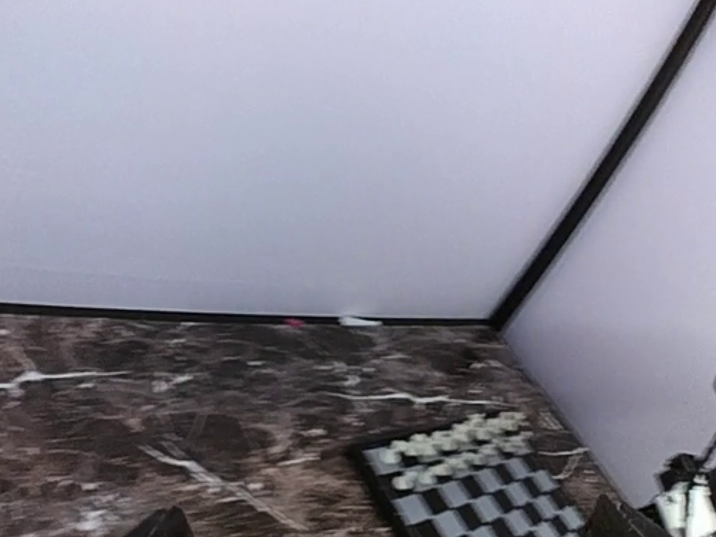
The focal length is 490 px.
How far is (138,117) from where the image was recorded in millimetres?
422

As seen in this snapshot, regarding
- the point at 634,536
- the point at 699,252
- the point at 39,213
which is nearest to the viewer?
the point at 634,536

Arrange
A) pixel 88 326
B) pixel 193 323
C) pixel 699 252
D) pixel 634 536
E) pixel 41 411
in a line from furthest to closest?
pixel 699 252 > pixel 193 323 > pixel 88 326 > pixel 41 411 > pixel 634 536

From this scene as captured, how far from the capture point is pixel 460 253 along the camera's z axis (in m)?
0.775

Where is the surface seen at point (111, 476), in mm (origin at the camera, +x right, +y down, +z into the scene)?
(-218, 180, 363)

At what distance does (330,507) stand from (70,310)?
355mm

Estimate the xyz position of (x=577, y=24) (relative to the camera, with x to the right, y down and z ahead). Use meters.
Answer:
(0.297, -0.337, 0.565)

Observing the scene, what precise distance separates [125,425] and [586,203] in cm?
79.1

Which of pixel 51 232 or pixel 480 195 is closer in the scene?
pixel 51 232

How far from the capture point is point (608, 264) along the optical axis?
2.570ft

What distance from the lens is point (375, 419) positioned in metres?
0.571

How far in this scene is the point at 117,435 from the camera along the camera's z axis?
1.307ft

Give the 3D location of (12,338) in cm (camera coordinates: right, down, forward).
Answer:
(-35.9, 7.0, 41.4)

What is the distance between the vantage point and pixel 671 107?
2.267ft

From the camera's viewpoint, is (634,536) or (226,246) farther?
(226,246)

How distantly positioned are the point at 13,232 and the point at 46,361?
13.8 centimetres

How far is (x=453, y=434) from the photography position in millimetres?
575

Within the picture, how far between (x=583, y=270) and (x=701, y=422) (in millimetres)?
347

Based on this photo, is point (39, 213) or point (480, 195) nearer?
point (39, 213)

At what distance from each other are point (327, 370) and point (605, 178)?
1.920ft

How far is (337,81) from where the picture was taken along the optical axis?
49.3 cm

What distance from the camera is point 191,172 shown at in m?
0.486

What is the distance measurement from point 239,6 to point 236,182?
0.630ft
